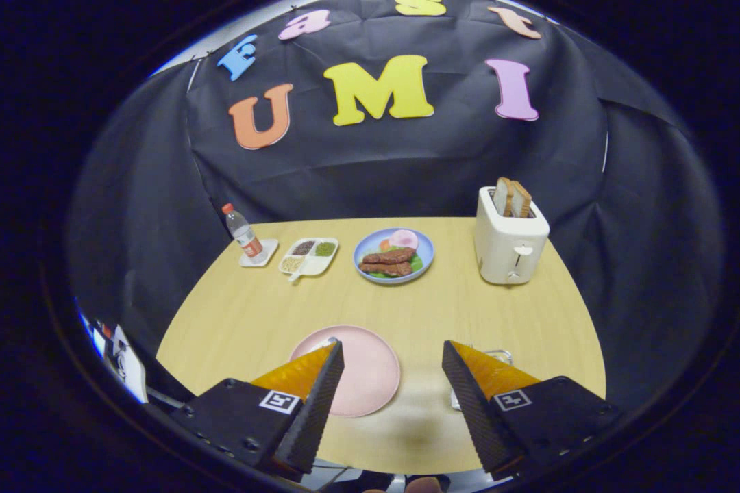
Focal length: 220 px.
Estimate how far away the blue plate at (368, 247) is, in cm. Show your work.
True size ≈ 20.1 cm
Edges: (353, 256), (433, 256)
Size in the image = 433 - 353 = 80 px
Distance = focal length * true size / size in the image = 220 * 20.1 / 80 = 55.3 cm
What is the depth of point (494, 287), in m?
0.46
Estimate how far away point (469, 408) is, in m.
0.07
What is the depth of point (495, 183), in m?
0.69
